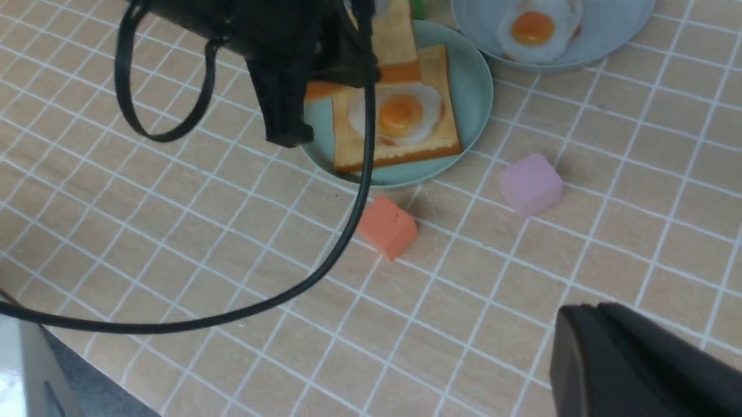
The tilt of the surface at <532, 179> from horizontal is 1°.
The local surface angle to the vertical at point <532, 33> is 77°.
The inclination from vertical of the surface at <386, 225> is 88°.
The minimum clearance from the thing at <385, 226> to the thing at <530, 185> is 7.4 centimetres.
